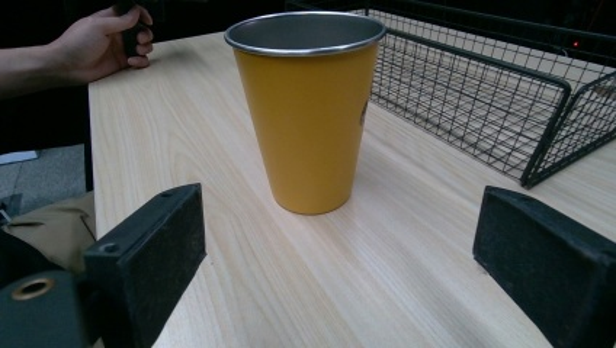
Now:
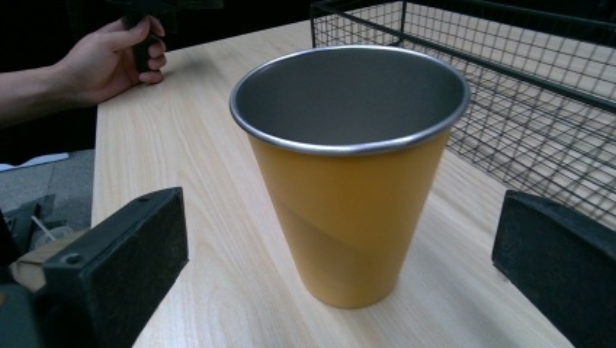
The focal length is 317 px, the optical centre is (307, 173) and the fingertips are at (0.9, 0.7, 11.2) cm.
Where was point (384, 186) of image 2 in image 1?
[331, 85]
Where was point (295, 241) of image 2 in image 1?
[269, 148]
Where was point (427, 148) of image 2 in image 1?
[358, 59]
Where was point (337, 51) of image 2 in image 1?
[301, 16]
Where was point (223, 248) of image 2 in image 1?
[209, 181]
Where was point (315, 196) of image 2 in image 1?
[285, 95]
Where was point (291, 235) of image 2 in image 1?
[266, 143]
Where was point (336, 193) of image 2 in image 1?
[299, 91]
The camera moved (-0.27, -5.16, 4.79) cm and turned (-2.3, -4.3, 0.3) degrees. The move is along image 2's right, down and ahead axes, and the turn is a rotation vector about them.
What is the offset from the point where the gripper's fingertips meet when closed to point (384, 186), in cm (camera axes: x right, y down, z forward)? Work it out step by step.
Same point in image 1: (331, 85)
Lens distortion: small
Without the rotation = (331, 85) rotated by (2.3, 4.3, -0.3) degrees = (355, 70)
Shift in y = 70 - 186 = -116 px
Pixels from centre = 70 - 173 = -103 px
Depth = (focal length × move down - pixels from centre × move ahead) / shift = (317 × (-5.16) - (-103) × 4.79) / (-116) = (-1635.72 - (-493.37)) / (-116) = -1142.35 / (-116) = 9.8 cm
Right of the camera = (x - centre x) × depth / focal length = (384 - 307) × 9.8 / 317 = 2.4 cm
Down from the camera = (y - centre y) × depth / focal length = (186 - 173) × 9.8 / 317 = 0.4 cm
Offset = (right, down, depth) - fingertips = (2.4, 0.4, 9.8) - (0.9, 0.7, 11.2) = (1.5, -0.3, -1.4) cm
Is that point where the fingertips would close? yes
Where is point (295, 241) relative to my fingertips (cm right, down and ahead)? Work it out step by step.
Same point in image 1: (269, 148)
Lens distortion: small
Without the rotation = (269, 148) rotated by (2.3, 4.3, -0.3) degrees = (293, 135)
Shift in y = 135 - 241 = -106 px
Pixels from centre = 135 - 173 = -38 px
Depth = (focal length × move down - pixels from centre × move ahead) / shift = (317 × (-5.16) - (-38) × 4.79) / (-106) = (-1635.72 - (-182.02)) / (-106) = -1453.7 / (-106) = 13.7 cm
Right of the camera = (x - centre x) × depth / focal length = (295 - 307) × 13.7 / 317 = -0.5 cm
Down from the camera = (y - centre y) × depth / focal length = (241 - 173) × 13.7 / 317 = 2.9 cm
Offset = (right, down, depth) - fingertips = (-0.5, 2.9, 13.7) - (0.9, 0.7, 11.2) = (-1.4, 2.2, 2.5) cm
Is that point where the fingertips would close? no
